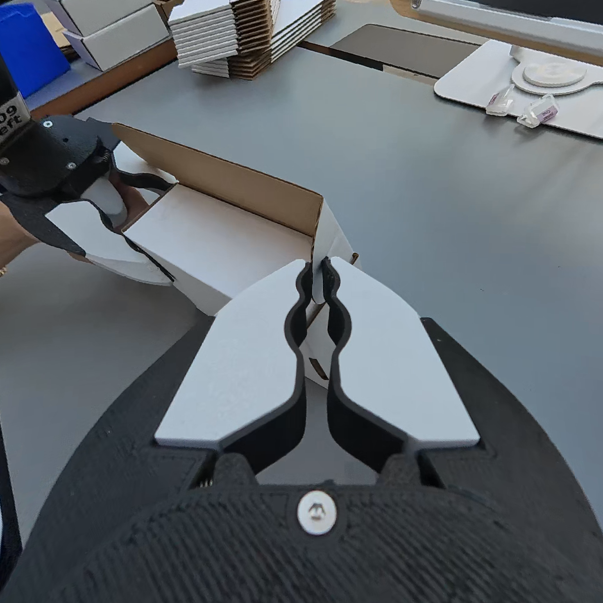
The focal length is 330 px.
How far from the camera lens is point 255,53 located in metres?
0.515

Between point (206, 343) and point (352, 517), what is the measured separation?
54 millimetres

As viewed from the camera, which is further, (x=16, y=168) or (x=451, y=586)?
(x=16, y=168)

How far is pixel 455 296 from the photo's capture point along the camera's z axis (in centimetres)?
25.5

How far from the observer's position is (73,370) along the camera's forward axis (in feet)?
1.005

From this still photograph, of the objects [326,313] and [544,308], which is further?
[544,308]

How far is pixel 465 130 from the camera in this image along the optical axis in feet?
1.141

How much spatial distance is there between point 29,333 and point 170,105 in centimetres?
41.1

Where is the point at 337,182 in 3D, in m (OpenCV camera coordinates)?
(0.041, -0.133, 0.353)

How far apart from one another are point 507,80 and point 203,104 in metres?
0.433

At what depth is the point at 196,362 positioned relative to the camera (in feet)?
0.273

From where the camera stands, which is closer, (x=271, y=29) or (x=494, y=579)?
(x=494, y=579)

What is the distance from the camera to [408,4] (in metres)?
0.328

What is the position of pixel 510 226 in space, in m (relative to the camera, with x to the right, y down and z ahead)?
(0.183, -0.067, 0.274)

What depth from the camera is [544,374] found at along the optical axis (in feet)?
0.697

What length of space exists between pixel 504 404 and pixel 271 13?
2.160 feet

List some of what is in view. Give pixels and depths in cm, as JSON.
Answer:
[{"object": "table", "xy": [520, 230], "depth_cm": 27.0}, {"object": "box", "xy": [221, 242], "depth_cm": 19.0}, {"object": "monitor stand", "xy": [554, 89], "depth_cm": 33.6}]

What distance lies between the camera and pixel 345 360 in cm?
8.2
